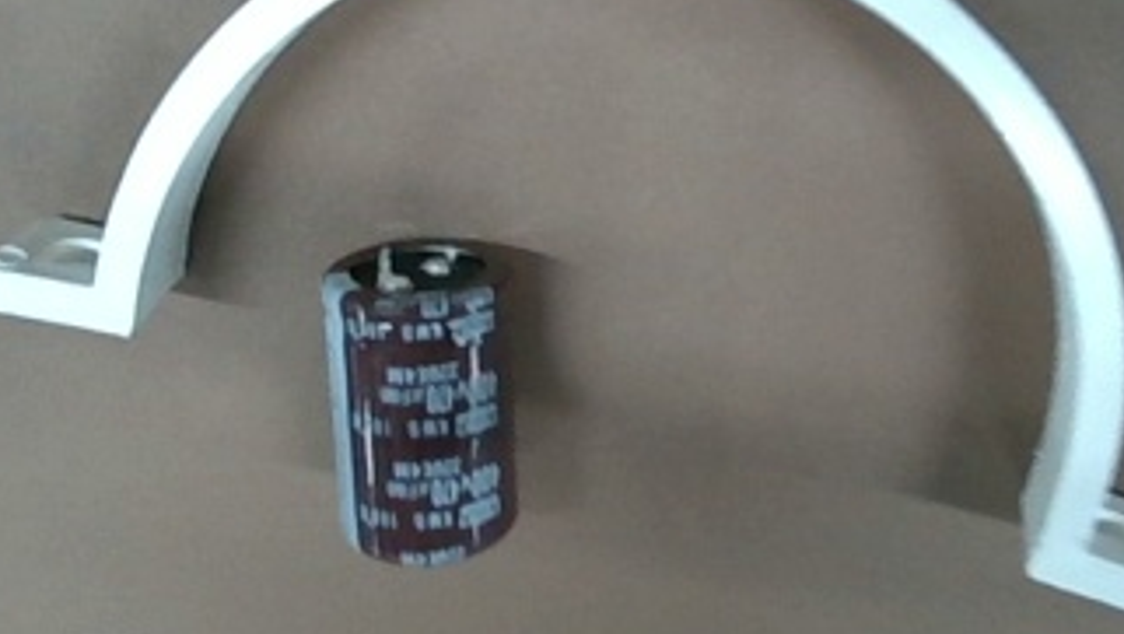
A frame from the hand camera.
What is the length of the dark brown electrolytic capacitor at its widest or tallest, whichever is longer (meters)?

0.053m

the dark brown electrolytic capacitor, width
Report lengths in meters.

0.027m

